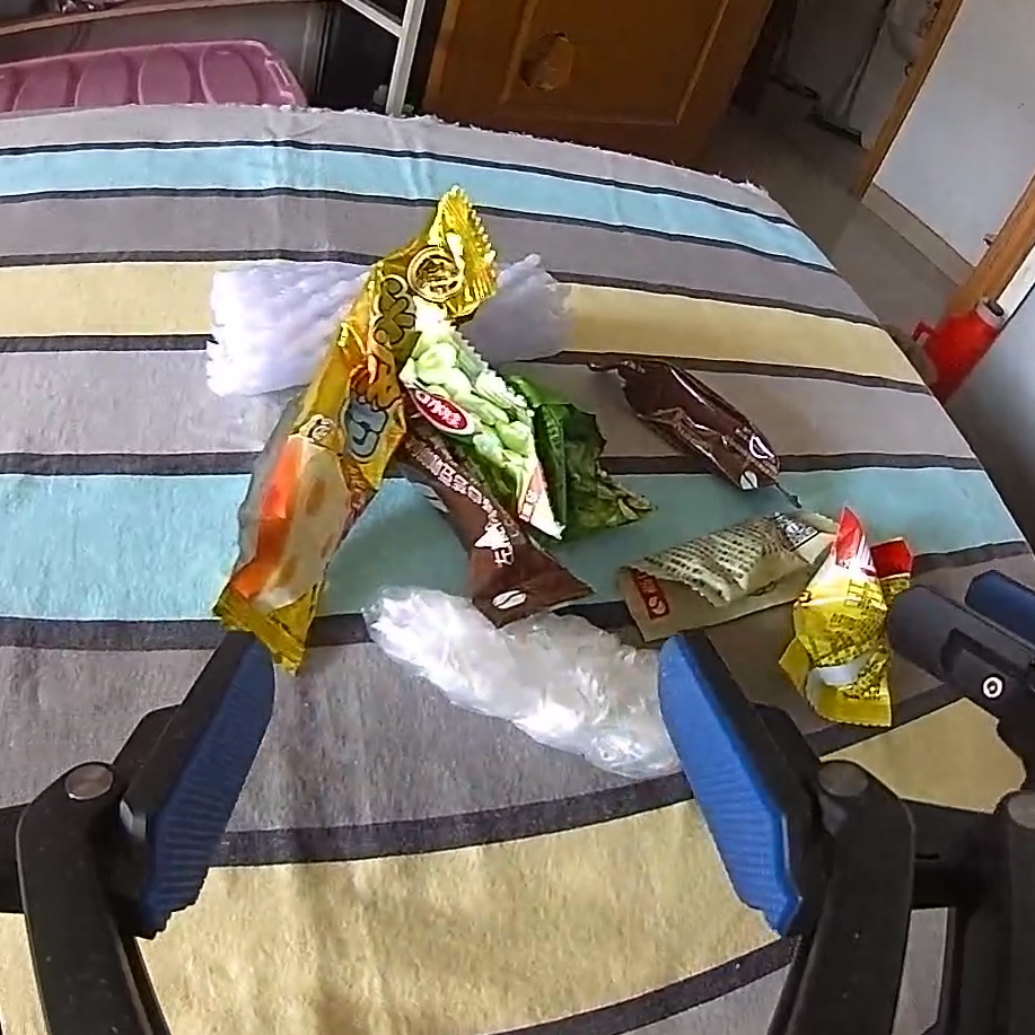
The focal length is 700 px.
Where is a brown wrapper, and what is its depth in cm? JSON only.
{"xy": [676, 404], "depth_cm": 22.8}
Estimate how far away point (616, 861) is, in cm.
13.8
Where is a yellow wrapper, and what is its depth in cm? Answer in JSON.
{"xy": [324, 459], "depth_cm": 15.8}
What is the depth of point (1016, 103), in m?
1.531
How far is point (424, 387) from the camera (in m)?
0.175
